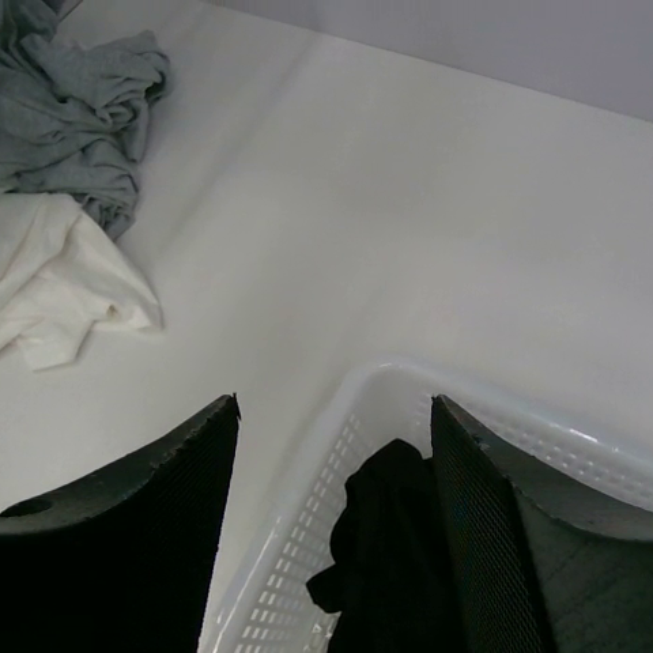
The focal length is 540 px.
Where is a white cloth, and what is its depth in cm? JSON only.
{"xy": [7, 268], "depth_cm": 49.0}
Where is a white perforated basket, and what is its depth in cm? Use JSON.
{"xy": [267, 612], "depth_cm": 32.7}
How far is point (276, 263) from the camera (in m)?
0.530
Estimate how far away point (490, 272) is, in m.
0.516
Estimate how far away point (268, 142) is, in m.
0.600
